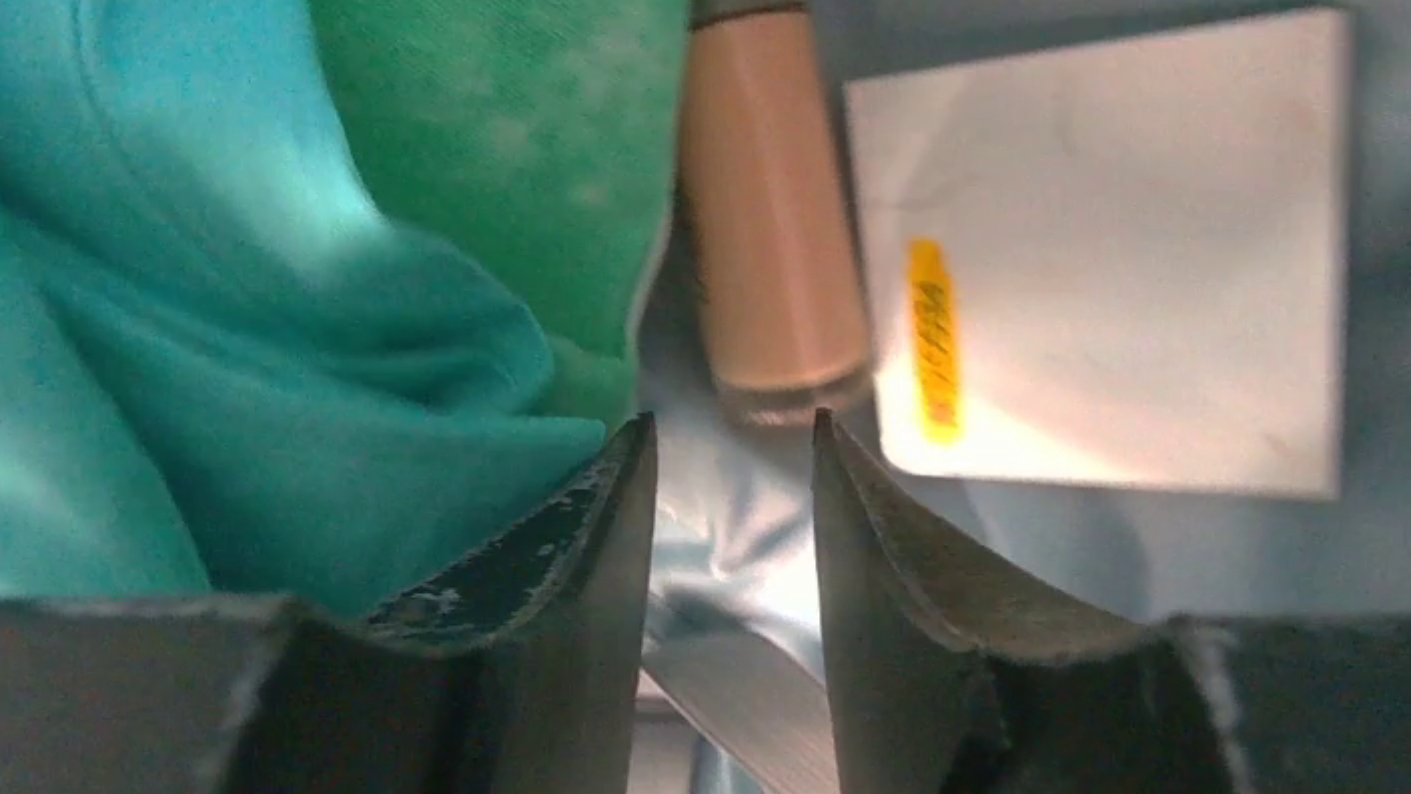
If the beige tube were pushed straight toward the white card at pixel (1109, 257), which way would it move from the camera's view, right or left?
right

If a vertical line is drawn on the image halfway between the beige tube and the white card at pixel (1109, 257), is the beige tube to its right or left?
left

